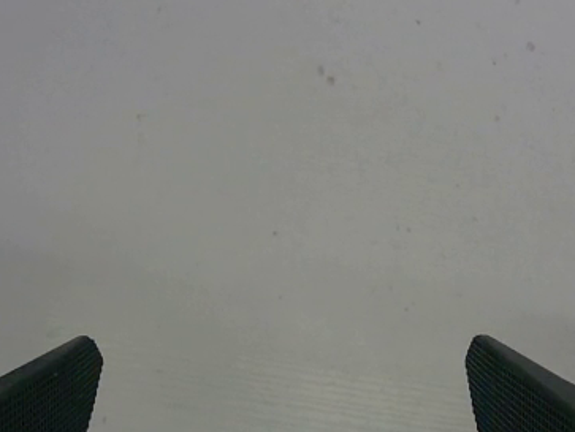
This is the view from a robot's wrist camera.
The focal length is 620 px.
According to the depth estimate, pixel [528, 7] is 21.1 inches from the camera.
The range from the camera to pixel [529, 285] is 16.9 inches.
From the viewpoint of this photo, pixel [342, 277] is 16.2 inches away.
